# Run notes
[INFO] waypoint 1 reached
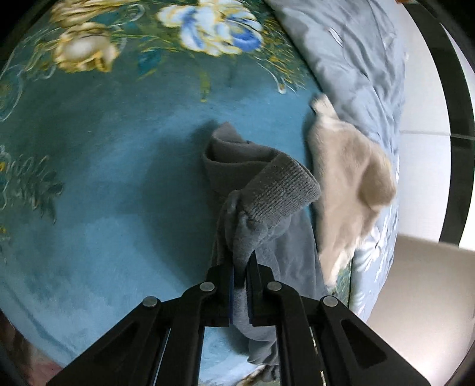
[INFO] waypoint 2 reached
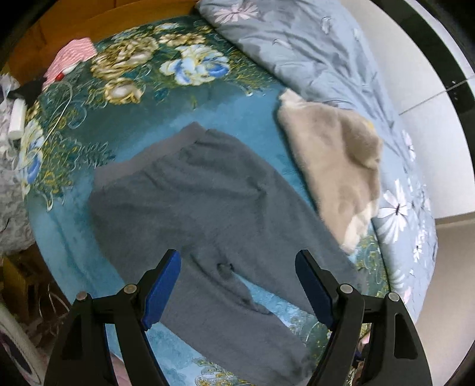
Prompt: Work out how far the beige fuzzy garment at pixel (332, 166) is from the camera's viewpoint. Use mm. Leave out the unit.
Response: 440

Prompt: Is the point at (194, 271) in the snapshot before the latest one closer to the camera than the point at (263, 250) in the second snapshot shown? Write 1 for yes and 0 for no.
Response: 1

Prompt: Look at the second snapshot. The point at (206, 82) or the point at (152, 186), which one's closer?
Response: point at (152, 186)

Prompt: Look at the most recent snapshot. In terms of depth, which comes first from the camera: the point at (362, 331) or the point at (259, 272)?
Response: point at (259, 272)

